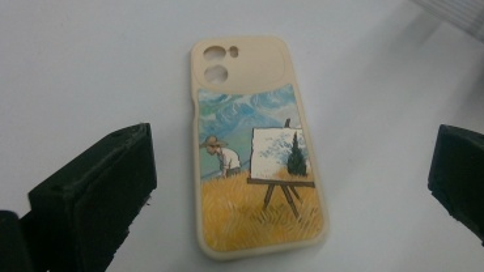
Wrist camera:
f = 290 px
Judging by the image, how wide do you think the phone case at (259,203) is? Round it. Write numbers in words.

three inches

